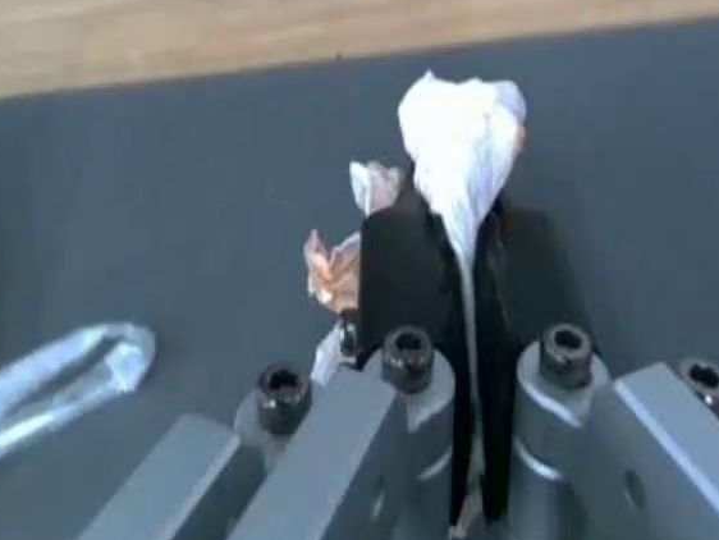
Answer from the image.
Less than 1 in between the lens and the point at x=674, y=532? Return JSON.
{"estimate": false}

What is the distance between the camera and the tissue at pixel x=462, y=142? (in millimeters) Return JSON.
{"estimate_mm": 120}

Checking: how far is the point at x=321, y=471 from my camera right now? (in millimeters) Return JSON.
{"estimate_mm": 72}

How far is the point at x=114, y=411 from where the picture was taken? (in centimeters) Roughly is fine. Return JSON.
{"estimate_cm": 13}

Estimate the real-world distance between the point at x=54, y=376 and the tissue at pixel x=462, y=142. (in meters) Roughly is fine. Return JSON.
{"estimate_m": 0.09}

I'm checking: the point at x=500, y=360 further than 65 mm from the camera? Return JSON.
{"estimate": true}

